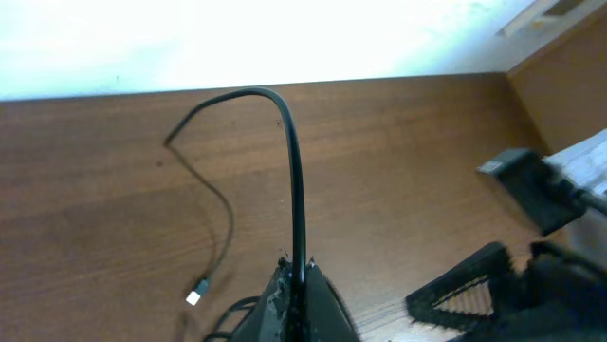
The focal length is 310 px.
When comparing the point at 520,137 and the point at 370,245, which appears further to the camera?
the point at 520,137

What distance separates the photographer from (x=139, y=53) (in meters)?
0.382

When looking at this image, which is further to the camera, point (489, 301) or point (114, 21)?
point (114, 21)

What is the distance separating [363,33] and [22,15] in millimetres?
415

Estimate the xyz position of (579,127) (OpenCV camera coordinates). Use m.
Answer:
(0.632, -0.100, 0.698)

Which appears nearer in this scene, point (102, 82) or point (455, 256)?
point (102, 82)

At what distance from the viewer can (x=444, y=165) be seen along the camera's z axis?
60.8cm

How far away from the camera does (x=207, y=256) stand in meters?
0.395

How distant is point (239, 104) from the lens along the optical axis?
49.6 centimetres

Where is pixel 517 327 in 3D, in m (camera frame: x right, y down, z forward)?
(0.094, 0.069, 0.135)

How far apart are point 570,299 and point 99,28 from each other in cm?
44.9

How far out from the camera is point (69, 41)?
1.101 feet

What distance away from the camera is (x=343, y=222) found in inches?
19.01

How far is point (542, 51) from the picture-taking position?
29.03 inches

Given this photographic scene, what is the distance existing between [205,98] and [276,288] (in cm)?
45.2

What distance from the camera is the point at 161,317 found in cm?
35.3

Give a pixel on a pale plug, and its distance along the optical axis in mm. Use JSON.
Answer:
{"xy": [194, 298], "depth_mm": 370}

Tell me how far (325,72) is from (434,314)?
1.449ft
